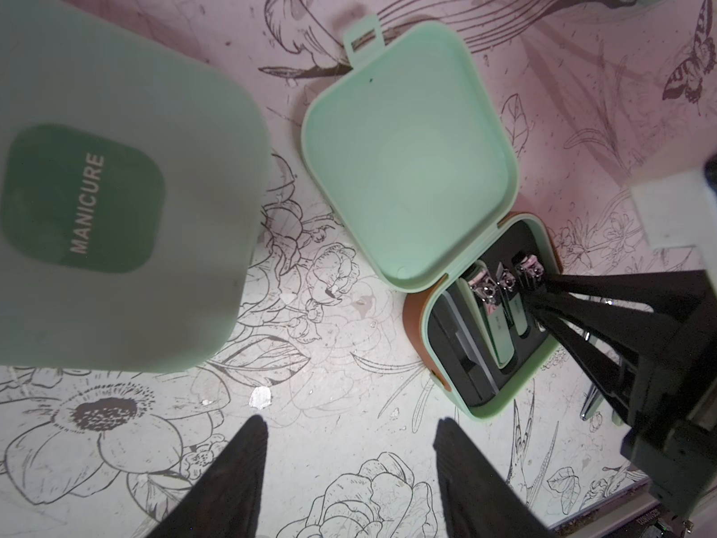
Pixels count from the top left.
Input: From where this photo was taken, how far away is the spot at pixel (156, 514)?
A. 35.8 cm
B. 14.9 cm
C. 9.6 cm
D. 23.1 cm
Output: B.
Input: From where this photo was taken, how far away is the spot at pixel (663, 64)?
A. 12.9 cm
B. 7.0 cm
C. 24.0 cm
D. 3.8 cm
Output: C.
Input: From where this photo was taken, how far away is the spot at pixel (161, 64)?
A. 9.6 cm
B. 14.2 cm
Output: A.
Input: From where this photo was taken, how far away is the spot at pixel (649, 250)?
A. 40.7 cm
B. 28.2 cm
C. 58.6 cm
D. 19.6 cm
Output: B.
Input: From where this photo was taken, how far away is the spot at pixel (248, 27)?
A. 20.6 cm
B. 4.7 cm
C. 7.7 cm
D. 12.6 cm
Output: D.
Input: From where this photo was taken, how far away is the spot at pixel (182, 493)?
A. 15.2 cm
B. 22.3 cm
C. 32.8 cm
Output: A.
